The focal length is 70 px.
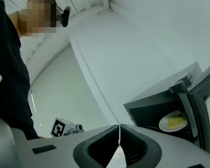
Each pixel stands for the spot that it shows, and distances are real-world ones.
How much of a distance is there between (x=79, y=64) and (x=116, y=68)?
22.15 inches

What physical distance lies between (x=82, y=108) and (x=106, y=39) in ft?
3.55

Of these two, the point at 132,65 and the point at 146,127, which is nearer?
the point at 146,127

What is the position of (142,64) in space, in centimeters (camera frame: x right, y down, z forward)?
(44.7, -25.4, 79.7)

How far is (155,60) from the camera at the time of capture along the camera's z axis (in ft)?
2.44

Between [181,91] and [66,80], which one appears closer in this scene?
[181,91]

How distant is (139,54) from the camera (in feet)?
2.71

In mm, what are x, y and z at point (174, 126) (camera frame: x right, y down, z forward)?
(262, 165, 166)

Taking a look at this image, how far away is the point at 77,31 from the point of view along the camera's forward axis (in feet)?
4.11

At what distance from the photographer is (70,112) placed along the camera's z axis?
3.759ft

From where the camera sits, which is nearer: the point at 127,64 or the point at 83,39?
the point at 127,64

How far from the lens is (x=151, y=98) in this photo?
0.20m

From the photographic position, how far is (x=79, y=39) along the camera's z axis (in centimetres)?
118.7

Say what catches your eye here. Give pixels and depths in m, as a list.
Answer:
- plate (163, 124): 0.222 m

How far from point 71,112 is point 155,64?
144.5cm

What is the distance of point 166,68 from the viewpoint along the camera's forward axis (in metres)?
0.69

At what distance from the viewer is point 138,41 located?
0.86 metres

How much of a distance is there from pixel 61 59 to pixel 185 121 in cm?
186.4
